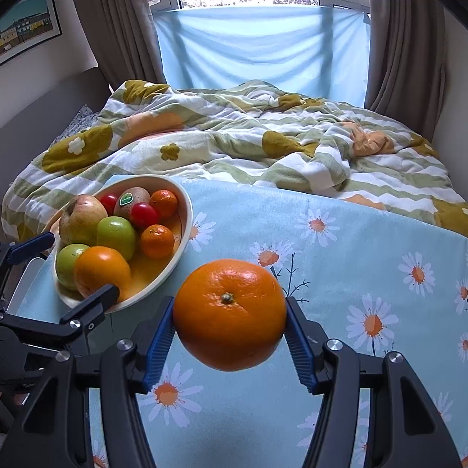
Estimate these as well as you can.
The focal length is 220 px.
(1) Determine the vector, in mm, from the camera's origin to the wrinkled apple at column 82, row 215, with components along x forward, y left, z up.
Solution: (213, 167, 35)
